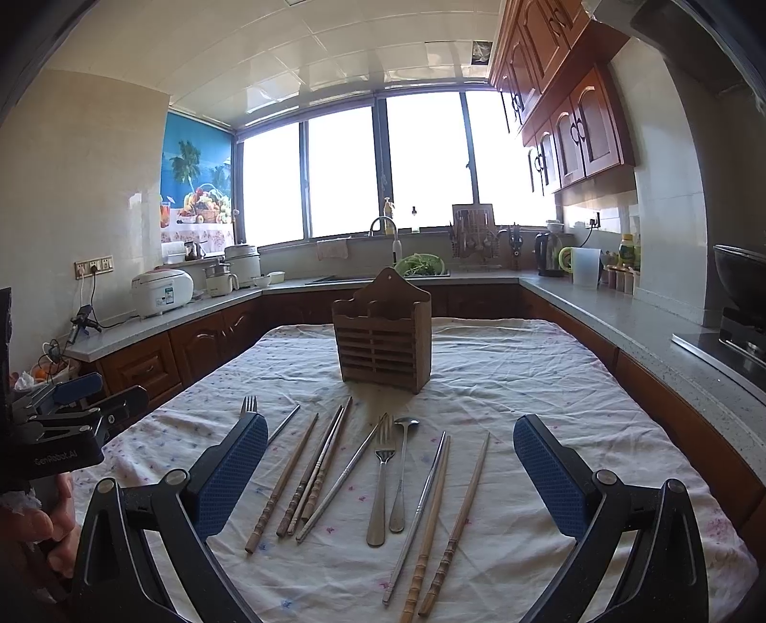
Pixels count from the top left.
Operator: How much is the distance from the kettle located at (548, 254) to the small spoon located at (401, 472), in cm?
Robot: around 142 centimetres
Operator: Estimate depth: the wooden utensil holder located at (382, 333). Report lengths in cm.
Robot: around 45 centimetres
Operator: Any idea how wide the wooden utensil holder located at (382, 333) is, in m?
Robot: around 0.16 metres
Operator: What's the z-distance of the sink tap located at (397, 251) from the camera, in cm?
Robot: around 184 centimetres
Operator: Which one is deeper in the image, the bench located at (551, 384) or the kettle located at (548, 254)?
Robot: the kettle
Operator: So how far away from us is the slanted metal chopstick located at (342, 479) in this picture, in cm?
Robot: around 27 centimetres
